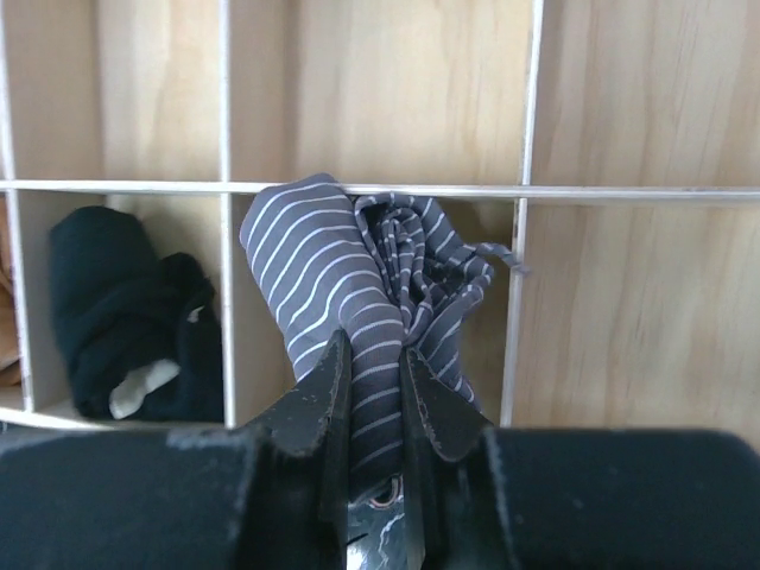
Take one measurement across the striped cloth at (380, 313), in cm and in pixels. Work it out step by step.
True size: about 7.9 cm
Edge pixels: (290, 355), (511, 255)
Apparent size = sqrt((511 - 290)^2 + (355 - 255)^2) = 243 px
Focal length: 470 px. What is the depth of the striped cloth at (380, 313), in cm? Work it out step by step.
Distance from the camera = focal length * true size / apparent size = 470 * 7.9 / 243 = 15.3 cm
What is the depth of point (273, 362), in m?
0.215
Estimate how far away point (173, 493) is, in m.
0.031
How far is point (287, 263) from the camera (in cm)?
14.8
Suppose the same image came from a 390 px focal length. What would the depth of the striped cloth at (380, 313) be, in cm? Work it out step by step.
Distance from the camera = focal length * true size / apparent size = 390 * 7.9 / 243 = 12.7 cm
